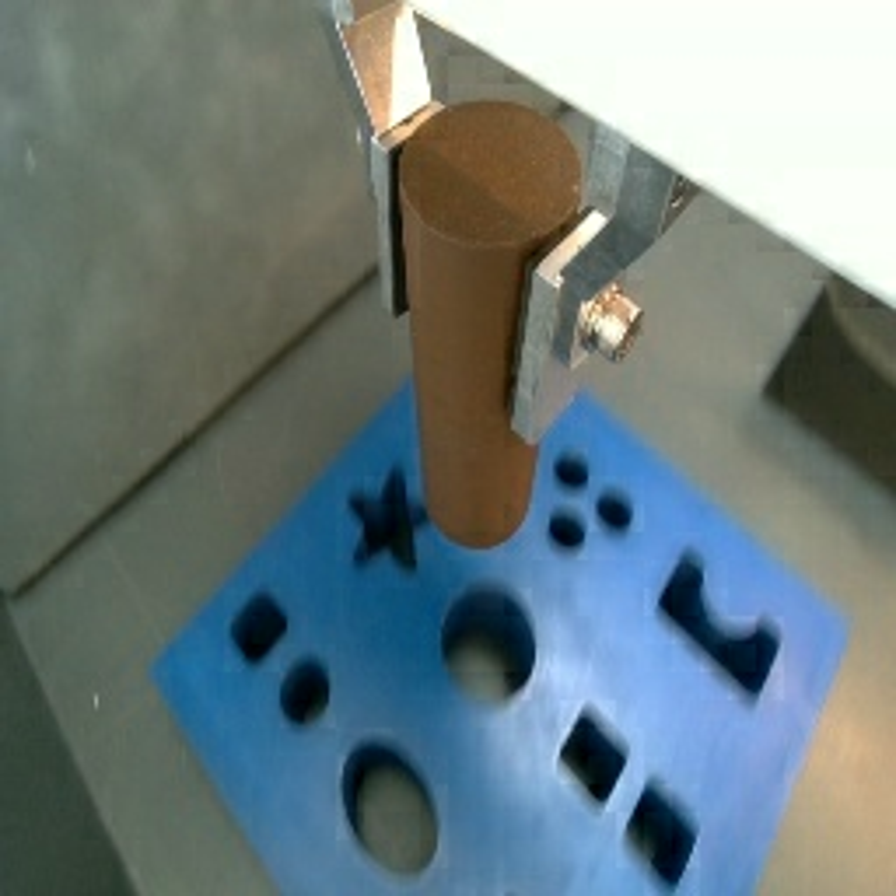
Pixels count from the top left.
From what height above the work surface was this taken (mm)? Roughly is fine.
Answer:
291 mm.
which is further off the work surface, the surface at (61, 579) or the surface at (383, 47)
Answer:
The surface at (383, 47).
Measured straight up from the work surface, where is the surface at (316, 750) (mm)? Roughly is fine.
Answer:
49 mm.
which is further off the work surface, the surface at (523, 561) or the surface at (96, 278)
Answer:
The surface at (96, 278).
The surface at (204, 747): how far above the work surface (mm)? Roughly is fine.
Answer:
49 mm.
